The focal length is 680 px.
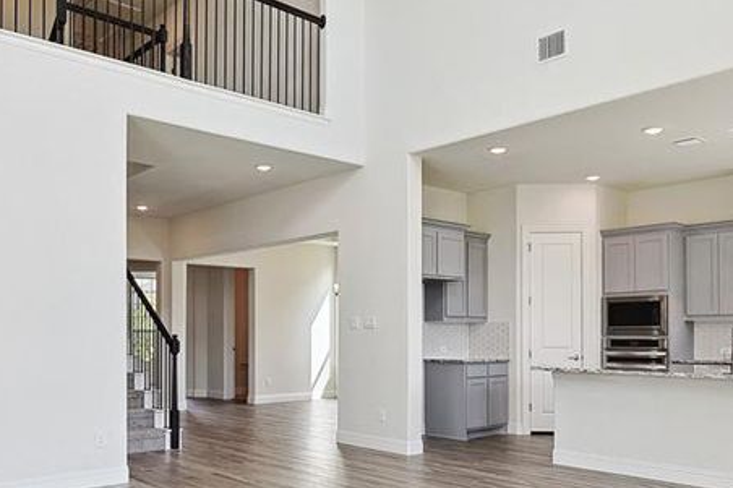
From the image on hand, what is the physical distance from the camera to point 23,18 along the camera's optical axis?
10.2 metres

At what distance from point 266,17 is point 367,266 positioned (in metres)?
3.39

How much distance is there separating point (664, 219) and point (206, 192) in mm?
5552

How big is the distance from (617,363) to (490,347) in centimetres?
148

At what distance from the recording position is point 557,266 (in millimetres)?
8380

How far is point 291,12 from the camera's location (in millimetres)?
7045

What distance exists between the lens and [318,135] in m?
6.95

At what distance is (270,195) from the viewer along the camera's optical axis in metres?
8.48

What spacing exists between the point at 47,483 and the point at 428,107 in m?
4.68

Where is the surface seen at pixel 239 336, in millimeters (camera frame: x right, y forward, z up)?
(-2353, 12273, -1725)

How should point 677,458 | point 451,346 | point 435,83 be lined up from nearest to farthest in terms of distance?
point 677,458 → point 435,83 → point 451,346

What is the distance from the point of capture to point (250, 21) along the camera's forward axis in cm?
863

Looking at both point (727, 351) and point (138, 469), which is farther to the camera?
point (727, 351)

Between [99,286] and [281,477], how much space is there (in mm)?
2099

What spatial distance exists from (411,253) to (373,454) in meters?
2.00

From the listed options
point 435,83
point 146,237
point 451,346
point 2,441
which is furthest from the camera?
point 146,237

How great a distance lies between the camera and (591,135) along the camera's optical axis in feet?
20.7

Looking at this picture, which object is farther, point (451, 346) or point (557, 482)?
point (451, 346)

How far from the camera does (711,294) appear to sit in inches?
304

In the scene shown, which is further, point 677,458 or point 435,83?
point 435,83

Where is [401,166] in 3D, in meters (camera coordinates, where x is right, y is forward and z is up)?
(0.33, 6.97, 0.74)

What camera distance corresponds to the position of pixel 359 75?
7504mm

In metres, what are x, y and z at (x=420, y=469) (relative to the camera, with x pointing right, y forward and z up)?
(0.47, 5.78, -1.98)
